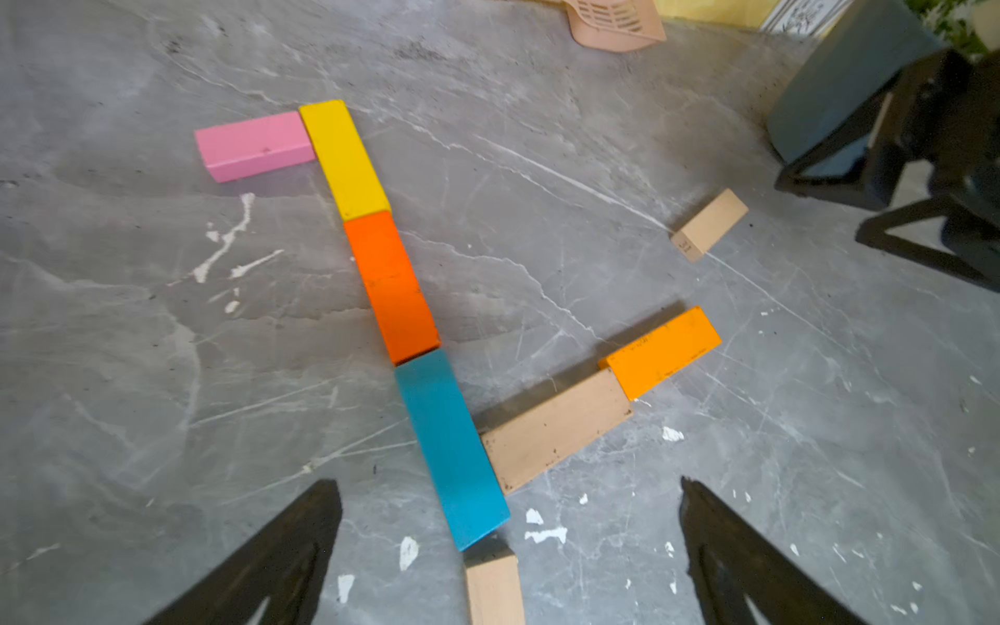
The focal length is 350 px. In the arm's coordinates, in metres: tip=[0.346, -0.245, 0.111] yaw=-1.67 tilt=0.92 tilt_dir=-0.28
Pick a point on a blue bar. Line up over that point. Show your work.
Blue bar: pixel (470, 493)
Going straight down, the gripper lands at: (462, 488)
Error right in the picture ~ 0.004 m
Error up in the picture ~ -0.003 m
Picture right, in the arm's axes = (cos(yaw), sin(yaw)) = (cos(-1.67), sin(-1.67)) = (-0.099, -0.995)
Picture up, in the arm's axes = (-sin(yaw), cos(yaw)) = (0.995, -0.099)
Move = error right * picture right + error up * picture up = 0.004 * (-0.099, -0.995) + (-0.003) * (0.995, -0.099) = (-0.003, -0.004) m
Target = tip + move = (0.346, -0.245) + (-0.003, -0.004) = (0.343, -0.249) m
Length of the move = sqrt((-0.003)**2 + (-0.004)**2) = 0.005 m
Lined up already (within 0.02 m)? 0.005 < 0.02, so yes
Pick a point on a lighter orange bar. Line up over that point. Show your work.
Lighter orange bar: pixel (651, 359)
Going straight down, the gripper lands at: (462, 488)
Error right in the picture ~ 0.118 m
Error up in the picture ~ 0.068 m
Picture right, in the arm's axes = (cos(yaw), sin(yaw)) = (cos(-1.67), sin(-1.67)) = (-0.099, -0.995)
Picture up, in the arm's axes = (-sin(yaw), cos(yaw)) = (0.995, -0.099)
Move = error right * picture right + error up * picture up = 0.118 * (-0.099, -0.995) + 0.068 * (0.995, -0.099) = (0.056, -0.124) m
Target = tip + move = (0.346, -0.245) + (0.056, -0.124) = (0.402, -0.369) m
Length of the move = sqrt(0.056**2 + (-0.124)**2) = 0.136 m
Lined up already (within 0.02 m)? 0.136 >= 0.02, so no
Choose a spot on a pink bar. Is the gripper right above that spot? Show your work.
Pink bar: pixel (254, 146)
Going straight down, the gripper lands at: (462, 488)
Error right in the picture ~ -0.138 m
Error up in the picture ~ 0.181 m
Picture right, in the arm's axes = (cos(yaw), sin(yaw)) = (cos(-1.67), sin(-1.67)) = (-0.099, -0.995)
Picture up, in the arm's axes = (-sin(yaw), cos(yaw)) = (0.995, -0.099)
Move = error right * picture right + error up * picture up = -0.138 * (-0.099, -0.995) + 0.181 * (0.995, -0.099) = (0.194, 0.119) m
Target = tip + move = (0.346, -0.245) + (0.194, 0.119) = (0.540, -0.126) m
Length of the move = sqrt(0.194**2 + 0.119**2) = 0.228 m
Lined up (within 0.02 m)? 0.228 >= 0.02, so no
